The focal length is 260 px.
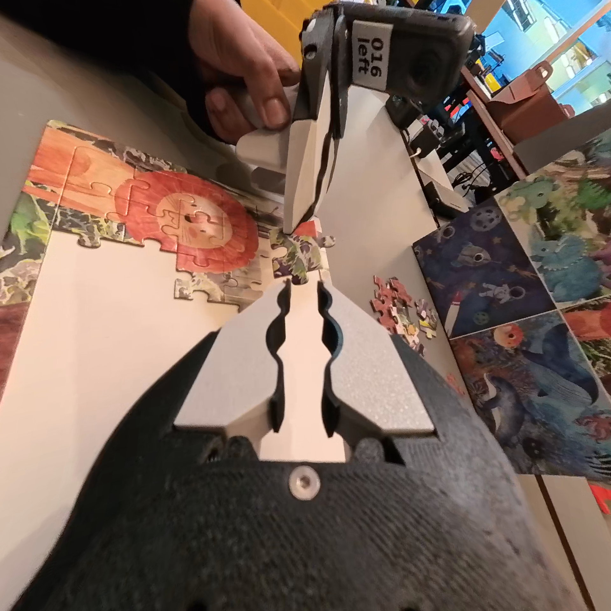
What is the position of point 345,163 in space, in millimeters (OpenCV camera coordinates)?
(58, -206, 373)

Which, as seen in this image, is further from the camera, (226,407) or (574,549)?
(574,549)

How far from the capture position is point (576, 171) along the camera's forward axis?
0.26 m

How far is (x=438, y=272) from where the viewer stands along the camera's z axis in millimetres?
354

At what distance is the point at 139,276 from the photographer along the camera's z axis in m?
0.16

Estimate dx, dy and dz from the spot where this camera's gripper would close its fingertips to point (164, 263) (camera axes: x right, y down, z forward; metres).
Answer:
(-0.093, -0.013, 0.017)

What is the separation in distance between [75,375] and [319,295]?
12.4 cm

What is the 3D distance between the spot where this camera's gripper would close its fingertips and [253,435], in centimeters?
9.8

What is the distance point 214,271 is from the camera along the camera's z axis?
0.19 metres

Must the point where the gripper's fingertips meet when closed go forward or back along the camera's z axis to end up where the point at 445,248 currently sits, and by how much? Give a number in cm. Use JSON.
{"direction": "forward", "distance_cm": 19.8}

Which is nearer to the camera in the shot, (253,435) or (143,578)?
(143,578)

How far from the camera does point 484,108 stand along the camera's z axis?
1676 millimetres

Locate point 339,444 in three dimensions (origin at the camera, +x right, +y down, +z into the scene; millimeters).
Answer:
(24, 101, 186)

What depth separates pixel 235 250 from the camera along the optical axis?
0.20 m

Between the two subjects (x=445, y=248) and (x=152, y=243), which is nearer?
(x=152, y=243)

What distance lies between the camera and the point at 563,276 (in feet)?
0.86

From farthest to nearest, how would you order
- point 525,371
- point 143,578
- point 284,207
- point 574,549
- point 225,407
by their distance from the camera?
point 574,549 → point 525,371 → point 284,207 → point 225,407 → point 143,578

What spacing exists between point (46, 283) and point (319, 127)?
0.566 ft

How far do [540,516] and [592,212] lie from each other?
335 mm

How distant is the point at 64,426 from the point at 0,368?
3.7 centimetres

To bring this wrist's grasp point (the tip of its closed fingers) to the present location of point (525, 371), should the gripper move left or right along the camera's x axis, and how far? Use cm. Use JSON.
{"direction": "right", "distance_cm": 23.6}

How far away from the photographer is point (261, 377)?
0.08 metres

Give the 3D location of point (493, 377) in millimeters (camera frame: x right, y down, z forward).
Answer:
(216, 83, 295)

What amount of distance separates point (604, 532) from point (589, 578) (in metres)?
0.12

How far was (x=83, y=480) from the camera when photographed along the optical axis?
11.1 cm

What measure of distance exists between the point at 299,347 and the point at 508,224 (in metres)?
0.29

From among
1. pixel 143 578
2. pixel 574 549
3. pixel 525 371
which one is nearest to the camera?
pixel 143 578
